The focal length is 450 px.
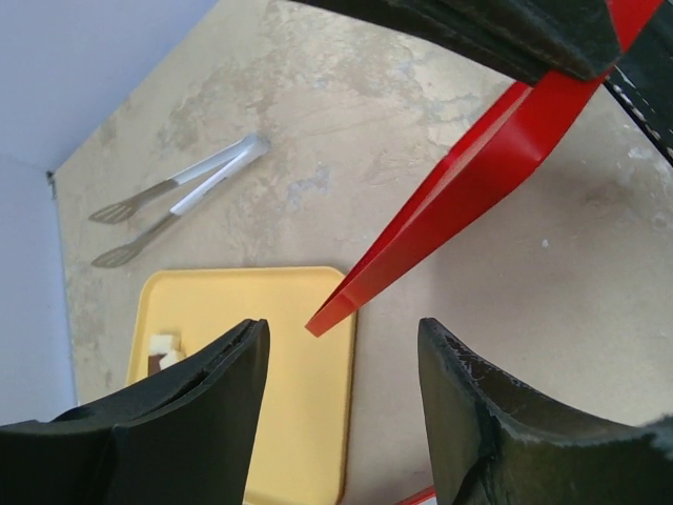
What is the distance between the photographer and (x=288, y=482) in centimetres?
40.7

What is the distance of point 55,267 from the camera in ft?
2.427

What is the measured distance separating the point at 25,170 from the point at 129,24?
1.101 ft

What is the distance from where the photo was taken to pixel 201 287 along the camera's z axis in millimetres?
525

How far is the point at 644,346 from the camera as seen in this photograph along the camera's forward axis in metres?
0.282

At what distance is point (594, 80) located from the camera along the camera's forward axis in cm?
9.7

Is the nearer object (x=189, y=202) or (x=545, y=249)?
(x=545, y=249)

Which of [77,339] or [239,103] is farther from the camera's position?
[77,339]

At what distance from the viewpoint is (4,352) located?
620mm

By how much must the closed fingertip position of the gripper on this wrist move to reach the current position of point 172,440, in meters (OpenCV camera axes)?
(-0.029, 0.004, -0.073)

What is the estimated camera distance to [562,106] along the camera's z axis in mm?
96

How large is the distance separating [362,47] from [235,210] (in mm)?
225

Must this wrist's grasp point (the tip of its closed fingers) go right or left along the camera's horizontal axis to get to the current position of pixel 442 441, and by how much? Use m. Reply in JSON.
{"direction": "right", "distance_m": 0.023}

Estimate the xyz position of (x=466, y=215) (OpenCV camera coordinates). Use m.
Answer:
(0.034, -0.010, 0.115)

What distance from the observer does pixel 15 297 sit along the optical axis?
66.8cm

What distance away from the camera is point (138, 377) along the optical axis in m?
0.549

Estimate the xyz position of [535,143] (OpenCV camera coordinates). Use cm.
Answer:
(4.3, -2.3, 9.5)

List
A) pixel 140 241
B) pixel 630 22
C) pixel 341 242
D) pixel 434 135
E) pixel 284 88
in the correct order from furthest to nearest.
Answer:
pixel 140 241 → pixel 284 88 → pixel 341 242 → pixel 434 135 → pixel 630 22

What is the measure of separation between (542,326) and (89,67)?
704 millimetres

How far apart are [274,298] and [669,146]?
0.356 metres

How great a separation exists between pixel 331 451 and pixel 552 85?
1.195ft

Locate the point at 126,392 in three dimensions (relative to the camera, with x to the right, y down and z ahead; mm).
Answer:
(-41, 28, 91)

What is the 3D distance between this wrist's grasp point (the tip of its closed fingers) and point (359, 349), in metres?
0.258

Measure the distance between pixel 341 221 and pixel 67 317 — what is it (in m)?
0.482

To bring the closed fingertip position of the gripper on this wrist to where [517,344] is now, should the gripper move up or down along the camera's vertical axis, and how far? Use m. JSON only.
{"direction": "down", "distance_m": 0.042}

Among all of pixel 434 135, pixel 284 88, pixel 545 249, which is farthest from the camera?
pixel 284 88

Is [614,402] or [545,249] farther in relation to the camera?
[545,249]
